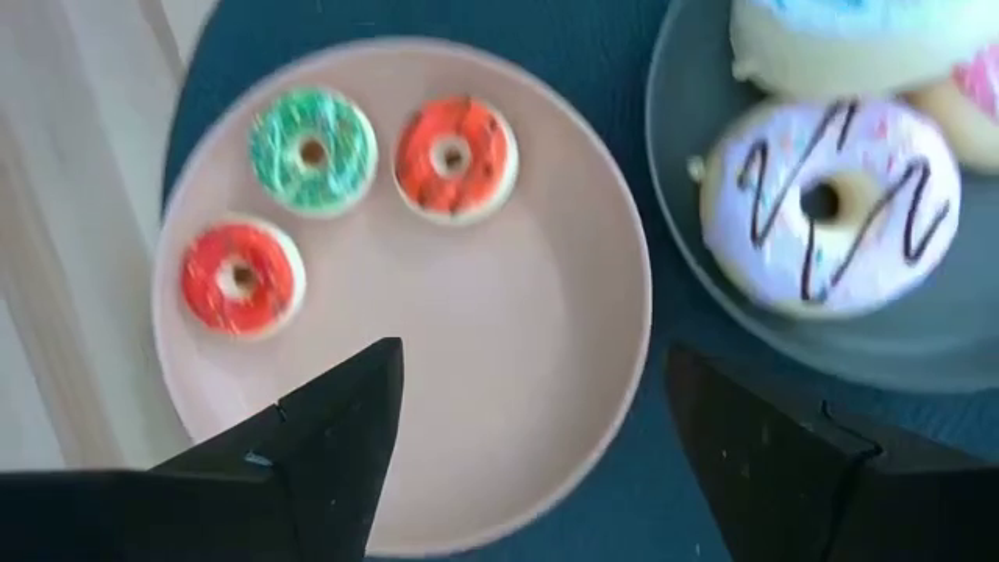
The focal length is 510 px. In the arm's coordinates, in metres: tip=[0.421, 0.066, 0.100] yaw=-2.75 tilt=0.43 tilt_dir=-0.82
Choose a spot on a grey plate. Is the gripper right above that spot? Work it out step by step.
Grey plate: pixel (937, 336)
Where the gripper would land: (563, 336)
Error right in the picture ≈ 0.142 m
Error up in the picture ≈ 0.002 m
Picture right, in the arm's axes = (cos(yaw), sin(yaw)) = (cos(-2.75), sin(-2.75)) = (-0.924, -0.382)
Picture up, in the arm's axes = (-sin(yaw), cos(yaw)) = (0.382, -0.924)
Move = error right × picture right + error up × picture up = 0.142 × (-0.924, -0.382) + 0.002 × (0.382, -0.924) = (-0.130, -0.056) m
Target = tip + move = (0.421, 0.066) + (-0.130, -0.056) = (0.291, 0.010) m
Distance to move = √((-0.130)² + (-0.056)²) = 0.142 m
Lined up (within 0.02 m)? 0.142 ≥ 0.02, so no
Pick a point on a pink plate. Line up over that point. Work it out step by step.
Pink plate: pixel (515, 328)
Where the gripper would land: (563, 336)
Error right in the picture ≈ -0.019 m
Error up in the picture ≈ 0.004 m
Picture right, in the arm's axes = (cos(yaw), sin(yaw)) = (cos(-2.75), sin(-2.75)) = (-0.924, -0.382)
Picture up, in the arm's axes = (-sin(yaw), cos(yaw)) = (0.382, -0.924)
Move = error right × picture right + error up × picture up = -0.019 × (-0.924, -0.382) + 0.004 × (0.382, -0.924) = (0.019, 0.004) m
Target = tip + move = (0.421, 0.066) + (0.019, 0.004) = (0.440, 0.070) m
Distance to move = √(0.019² + 0.004²) = 0.019 m
Lined up to begin with (within 0.02 m)? 0.019 < 0.02, so yes
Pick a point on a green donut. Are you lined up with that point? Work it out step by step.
Green donut: pixel (312, 149)
Where the gripper would land: (563, 336)
Error right in the picture ≈ -0.097 m
Error up in the picture ≈ 0.075 m
Picture right, in the arm's axes = (cos(yaw), sin(yaw)) = (cos(-2.75), sin(-2.75)) = (-0.924, -0.382)
Picture up, in the arm's axes = (-sin(yaw), cos(yaw)) = (0.382, -0.924)
Move = error right × picture right + error up × picture up = -0.097 × (-0.924, -0.382) + 0.075 × (0.382, -0.924) = (0.118, -0.032) m
Target = tip + move = (0.421, 0.066) + (0.118, -0.032) = (0.539, 0.034) m
Distance to move = √(0.118² + (-0.032)²) = 0.122 m
Lined up (within 0.02 m)? 0.122 ≥ 0.02, so no
